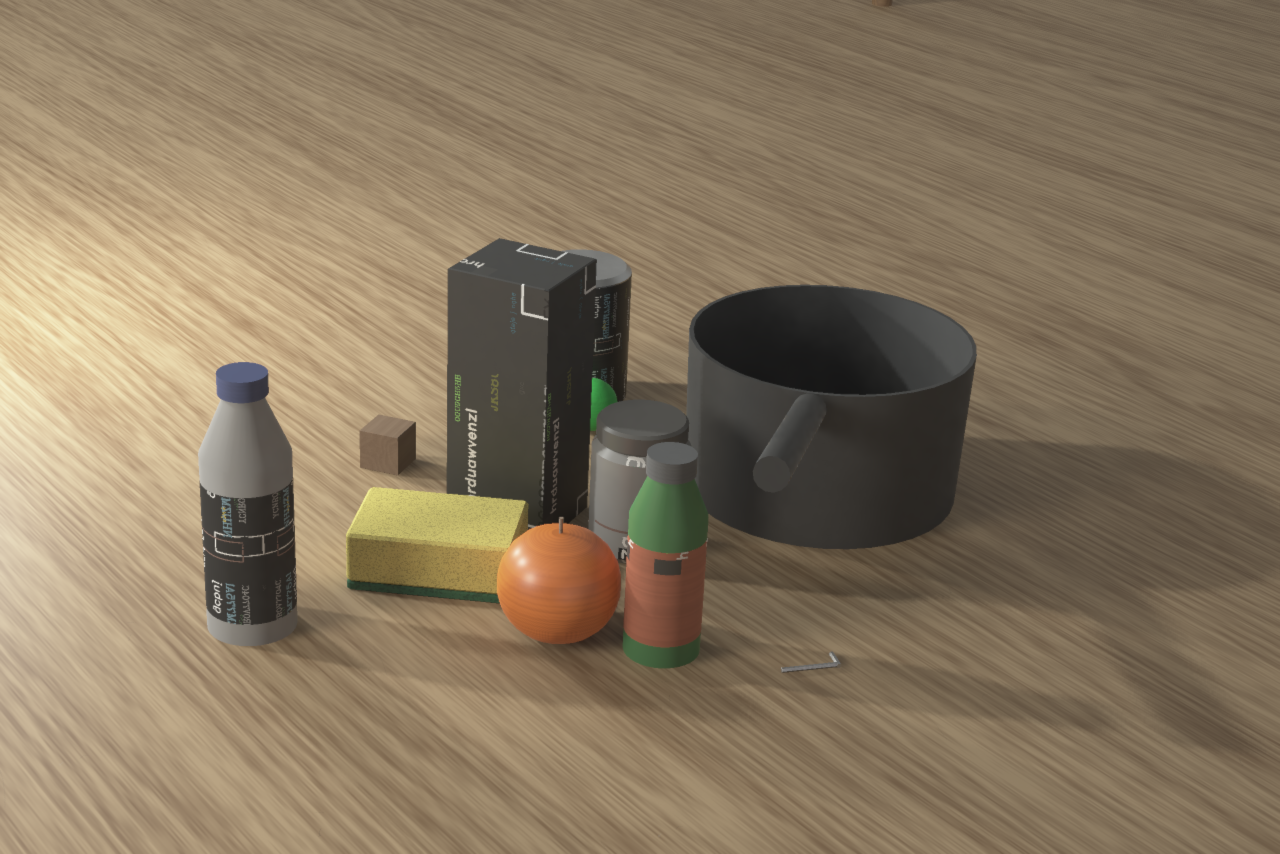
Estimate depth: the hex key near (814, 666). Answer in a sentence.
It's 4.0 feet away.

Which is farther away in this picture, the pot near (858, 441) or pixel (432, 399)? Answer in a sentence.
Pixel (432, 399) lies farther out.

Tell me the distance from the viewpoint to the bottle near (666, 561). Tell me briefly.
Estimated at 3.9 feet.

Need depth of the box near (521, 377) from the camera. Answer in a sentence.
It's 4.3 feet away.

